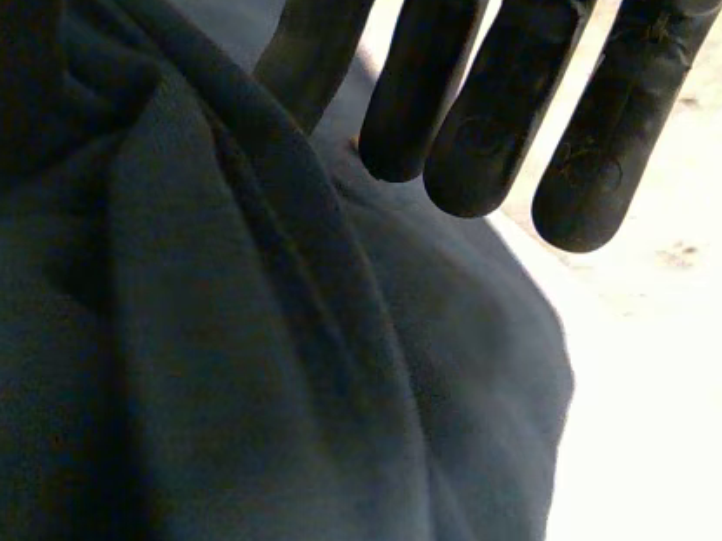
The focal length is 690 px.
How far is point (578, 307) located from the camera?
48.1 centimetres

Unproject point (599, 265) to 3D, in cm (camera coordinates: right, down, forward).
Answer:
(20.2, -0.5, 58.0)

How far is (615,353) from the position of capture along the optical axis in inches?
17.39

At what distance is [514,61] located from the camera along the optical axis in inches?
4.72

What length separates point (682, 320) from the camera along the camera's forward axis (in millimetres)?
554

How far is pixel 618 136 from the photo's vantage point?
0.377 feet

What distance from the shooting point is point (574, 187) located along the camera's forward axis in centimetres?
11.7

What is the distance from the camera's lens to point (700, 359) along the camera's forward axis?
21.65 inches

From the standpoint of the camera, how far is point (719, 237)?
0.535m

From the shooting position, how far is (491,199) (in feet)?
0.415
